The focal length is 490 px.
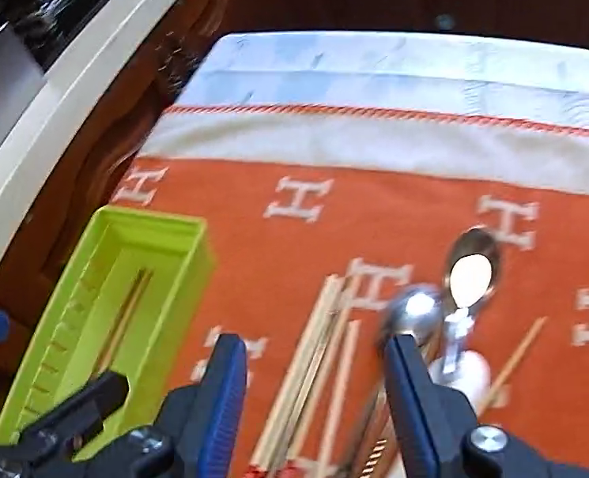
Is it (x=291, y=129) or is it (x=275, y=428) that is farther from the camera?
(x=291, y=129)

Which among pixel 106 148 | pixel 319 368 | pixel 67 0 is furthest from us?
pixel 67 0

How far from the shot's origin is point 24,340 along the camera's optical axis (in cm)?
44.7

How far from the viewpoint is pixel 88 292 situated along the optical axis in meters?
0.400

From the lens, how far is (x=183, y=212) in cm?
44.0

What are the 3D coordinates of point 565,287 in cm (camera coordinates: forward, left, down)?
(30.6, -19.3, 3.7)

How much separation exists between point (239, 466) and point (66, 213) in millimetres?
339

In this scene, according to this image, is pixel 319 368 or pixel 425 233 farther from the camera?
pixel 425 233

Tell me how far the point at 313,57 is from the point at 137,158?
0.746 feet

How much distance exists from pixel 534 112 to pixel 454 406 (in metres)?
0.395

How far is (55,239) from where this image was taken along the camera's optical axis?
19.06 inches

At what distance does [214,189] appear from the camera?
44.4 cm

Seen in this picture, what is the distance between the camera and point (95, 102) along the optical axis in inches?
19.02

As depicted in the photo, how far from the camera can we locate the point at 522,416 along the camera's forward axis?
0.270 metres

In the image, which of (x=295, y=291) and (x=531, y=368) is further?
(x=295, y=291)

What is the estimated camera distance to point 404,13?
880mm

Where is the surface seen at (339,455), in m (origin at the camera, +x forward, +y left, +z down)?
(0.291, -0.028, 0.141)

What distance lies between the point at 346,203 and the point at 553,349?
0.657 ft

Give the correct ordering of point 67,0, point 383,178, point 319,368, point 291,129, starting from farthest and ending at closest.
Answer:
point 67,0 → point 291,129 → point 383,178 → point 319,368

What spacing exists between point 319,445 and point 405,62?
0.385 meters

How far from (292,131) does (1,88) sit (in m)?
0.313

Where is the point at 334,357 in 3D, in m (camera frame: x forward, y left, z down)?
(0.328, -0.028, 0.082)

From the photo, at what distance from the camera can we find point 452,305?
318 mm
